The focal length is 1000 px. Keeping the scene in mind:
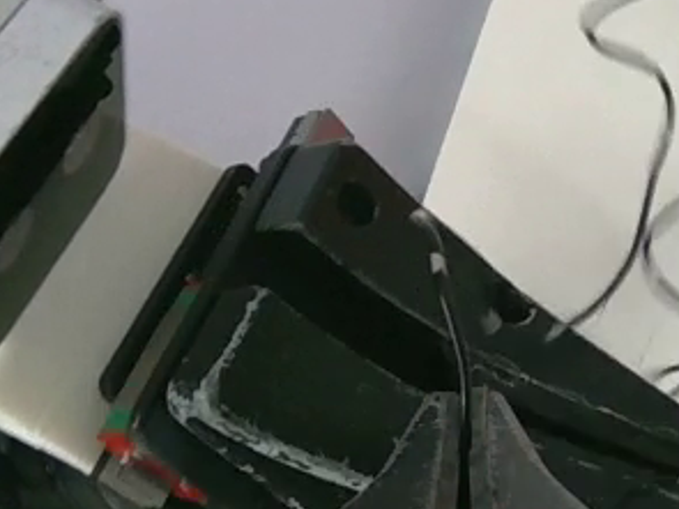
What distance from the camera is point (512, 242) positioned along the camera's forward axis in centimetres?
63.1

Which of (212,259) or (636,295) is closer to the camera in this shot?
(212,259)

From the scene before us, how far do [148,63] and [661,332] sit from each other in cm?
37.4

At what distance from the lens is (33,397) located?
0.523ft

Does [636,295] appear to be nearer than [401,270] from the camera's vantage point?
No

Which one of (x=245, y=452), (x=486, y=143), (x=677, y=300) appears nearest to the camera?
(x=245, y=452)

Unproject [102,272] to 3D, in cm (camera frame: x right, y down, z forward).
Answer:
(-3.8, 0.3, 16.8)

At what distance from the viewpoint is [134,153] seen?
174 mm

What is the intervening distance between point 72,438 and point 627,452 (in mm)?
90

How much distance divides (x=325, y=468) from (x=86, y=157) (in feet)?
0.194

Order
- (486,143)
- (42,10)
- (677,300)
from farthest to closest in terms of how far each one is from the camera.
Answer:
(486,143) → (677,300) → (42,10)

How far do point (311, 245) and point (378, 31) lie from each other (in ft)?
1.915

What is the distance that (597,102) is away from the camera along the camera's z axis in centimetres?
57.1

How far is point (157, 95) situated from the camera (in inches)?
27.02

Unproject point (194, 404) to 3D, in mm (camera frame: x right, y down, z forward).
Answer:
(-21, 22, 152)

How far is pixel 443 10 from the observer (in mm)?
733

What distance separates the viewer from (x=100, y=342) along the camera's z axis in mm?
165

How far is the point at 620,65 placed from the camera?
1.830 ft

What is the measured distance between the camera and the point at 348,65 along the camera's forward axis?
0.726m

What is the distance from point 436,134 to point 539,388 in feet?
2.057

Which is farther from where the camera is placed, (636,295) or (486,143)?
(486,143)

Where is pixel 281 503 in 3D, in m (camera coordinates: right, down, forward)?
(-0.009, 0.040, 0.160)

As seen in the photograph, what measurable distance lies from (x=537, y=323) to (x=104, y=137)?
7.8cm
